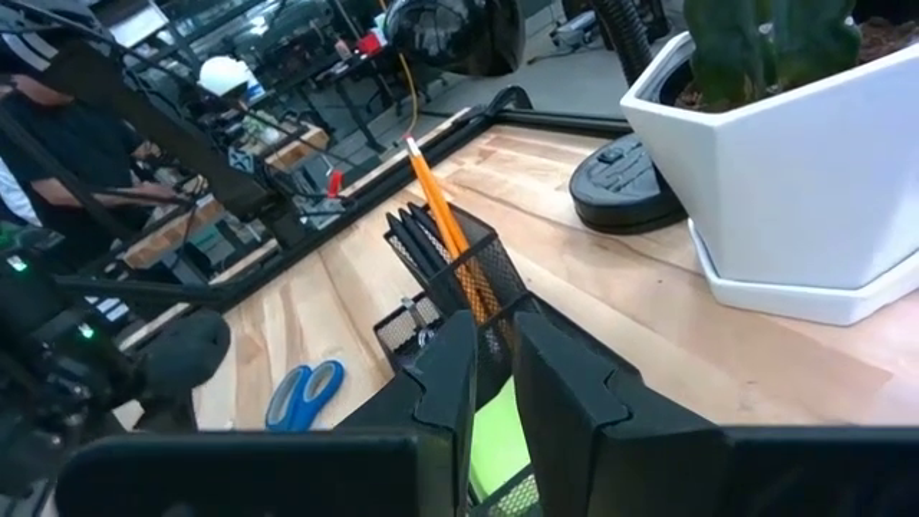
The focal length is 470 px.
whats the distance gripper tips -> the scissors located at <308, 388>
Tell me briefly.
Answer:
It's 35.6 centimetres.
